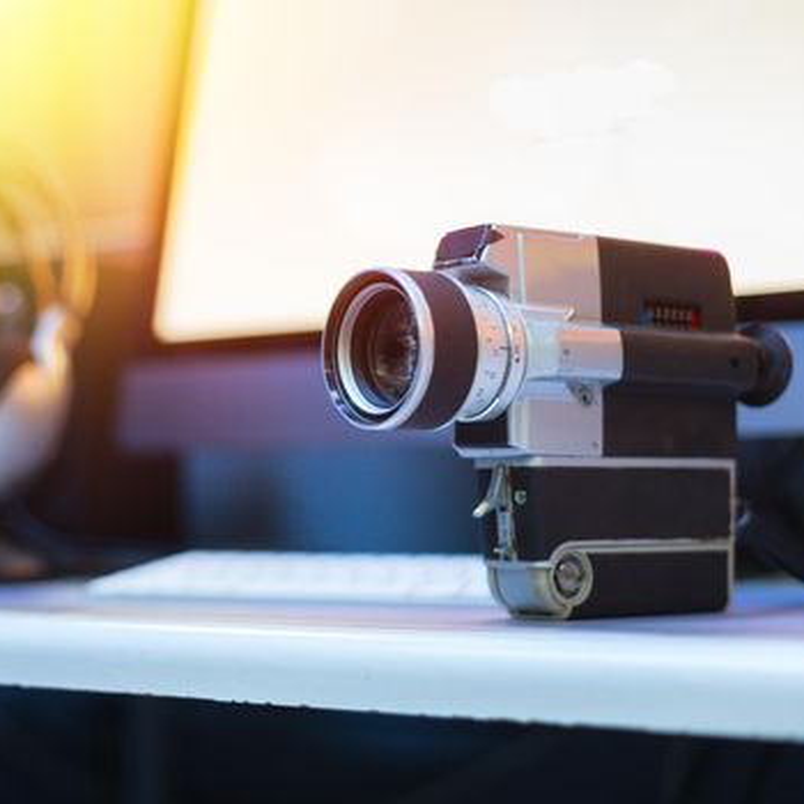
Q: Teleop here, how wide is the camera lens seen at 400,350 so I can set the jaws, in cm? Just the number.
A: 6.5
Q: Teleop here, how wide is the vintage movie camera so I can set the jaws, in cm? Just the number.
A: 18.8
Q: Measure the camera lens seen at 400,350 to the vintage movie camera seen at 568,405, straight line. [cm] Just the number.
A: 7.3
